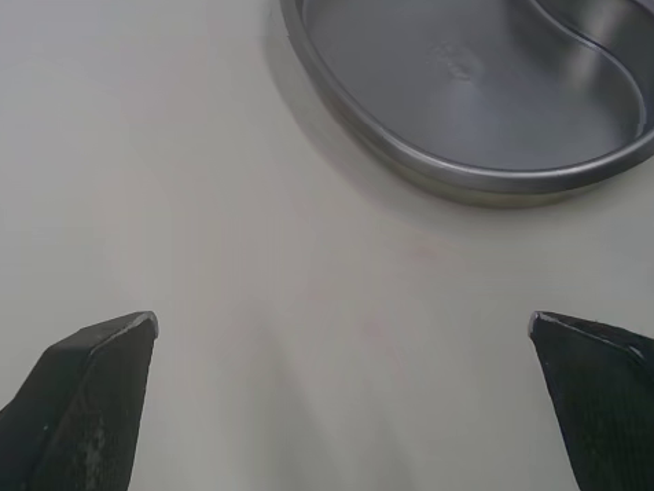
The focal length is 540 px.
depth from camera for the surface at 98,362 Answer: Approximately 70 mm.
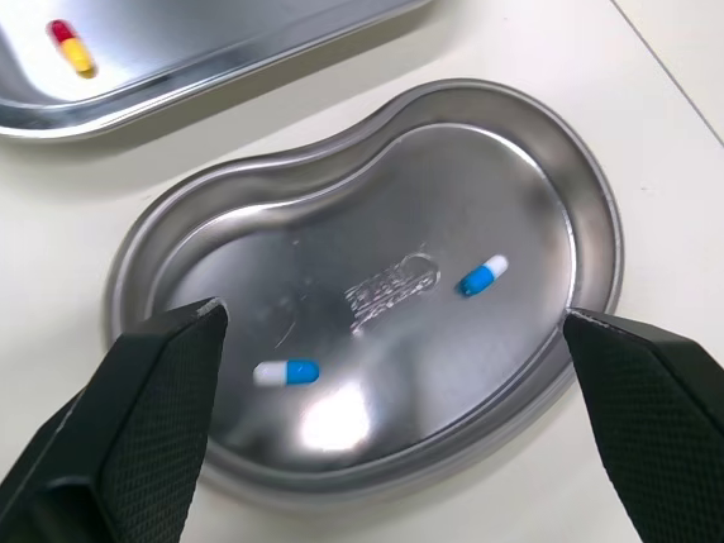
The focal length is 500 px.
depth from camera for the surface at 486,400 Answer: Approximately 173 mm.
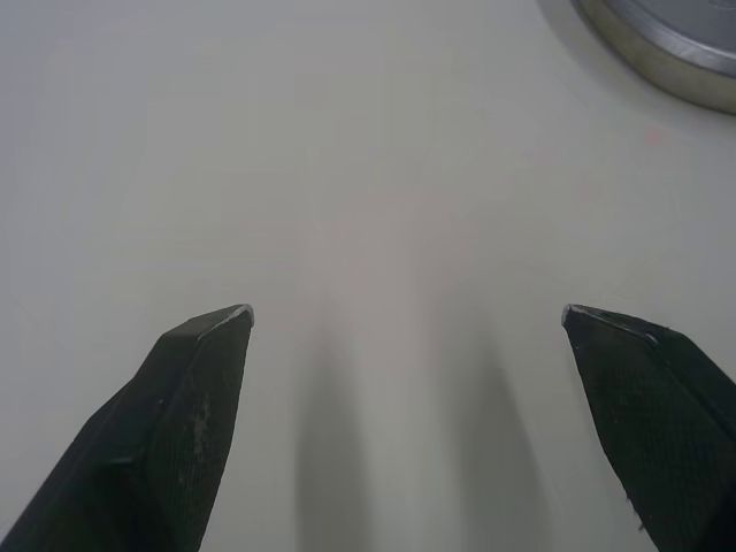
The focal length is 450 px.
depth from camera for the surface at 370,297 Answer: Approximately 141 mm.
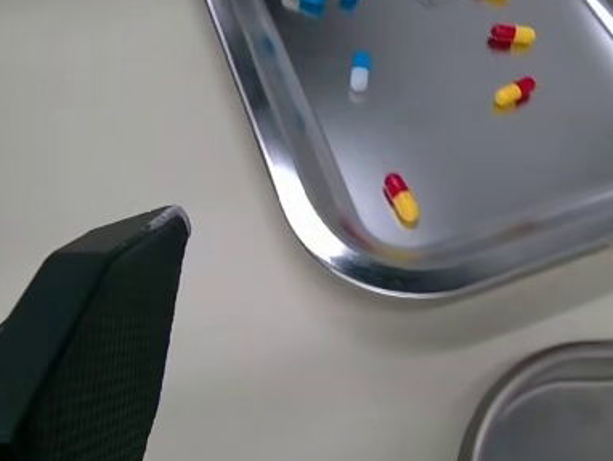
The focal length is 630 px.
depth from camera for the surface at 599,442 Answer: Approximately 195 mm.
